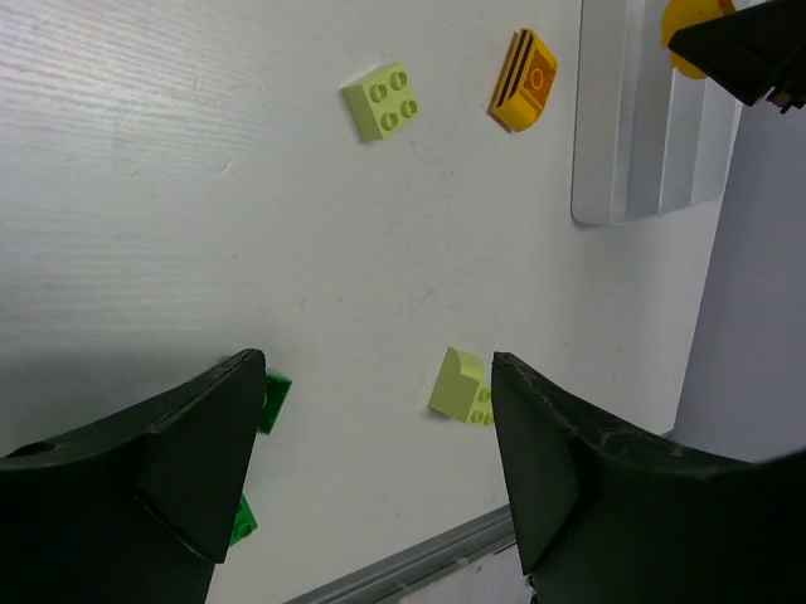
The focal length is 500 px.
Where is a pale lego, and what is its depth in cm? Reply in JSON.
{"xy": [382, 101], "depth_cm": 26.9}
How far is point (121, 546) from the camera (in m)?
0.074
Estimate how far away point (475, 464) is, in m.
0.427
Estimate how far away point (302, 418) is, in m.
0.301
